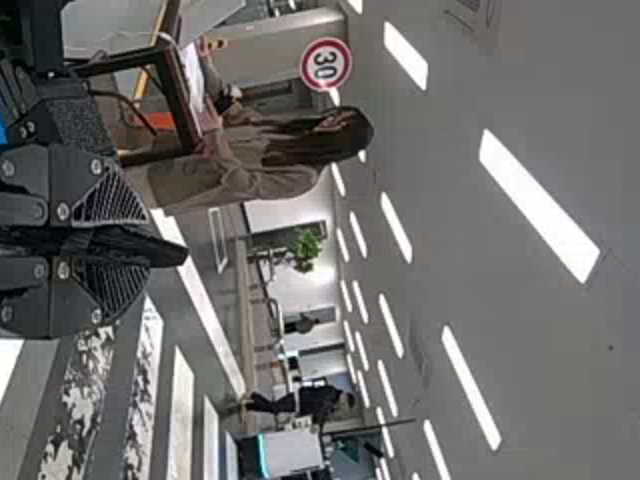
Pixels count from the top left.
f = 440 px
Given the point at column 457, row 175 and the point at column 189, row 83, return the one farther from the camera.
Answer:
the point at column 457, row 175
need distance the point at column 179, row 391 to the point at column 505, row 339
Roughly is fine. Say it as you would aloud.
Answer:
two hundred seventy-four centimetres
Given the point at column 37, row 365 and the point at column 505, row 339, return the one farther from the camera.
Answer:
the point at column 505, row 339
